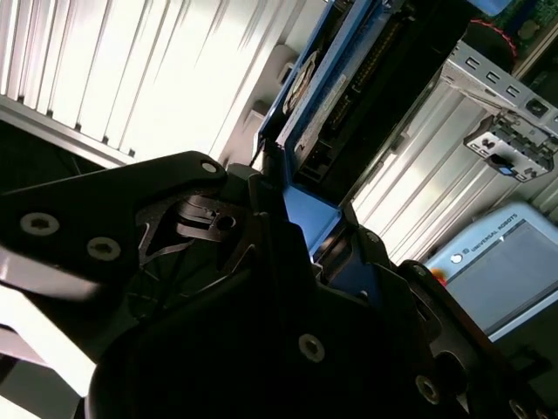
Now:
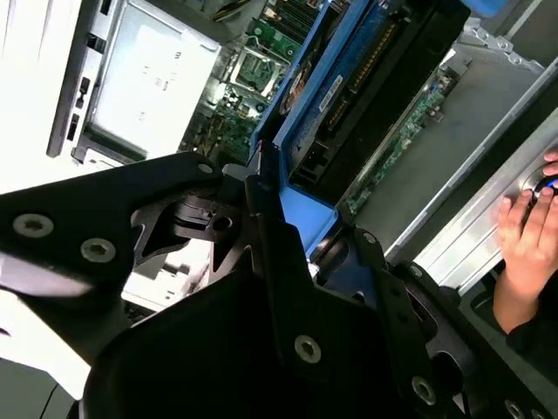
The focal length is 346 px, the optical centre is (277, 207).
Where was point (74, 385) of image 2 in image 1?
on the gripper
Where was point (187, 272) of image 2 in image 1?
hidden
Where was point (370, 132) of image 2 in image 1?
moved
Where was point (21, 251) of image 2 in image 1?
on the gripper
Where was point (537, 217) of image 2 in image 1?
out of view
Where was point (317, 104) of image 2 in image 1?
moved
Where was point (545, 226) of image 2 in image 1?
out of view
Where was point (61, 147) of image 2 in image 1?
out of view
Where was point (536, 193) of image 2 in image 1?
out of view
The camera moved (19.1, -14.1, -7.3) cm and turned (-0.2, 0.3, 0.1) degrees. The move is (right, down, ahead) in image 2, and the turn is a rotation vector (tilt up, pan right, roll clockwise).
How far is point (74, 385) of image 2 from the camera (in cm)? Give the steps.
Match in image 1: it moves with the camera, so can't triangulate
Estimated depth ≈ 6.4 cm
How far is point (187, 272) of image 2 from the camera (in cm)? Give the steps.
Match in image 1: hidden, so can't triangulate
Estimated depth ≈ 57.5 cm
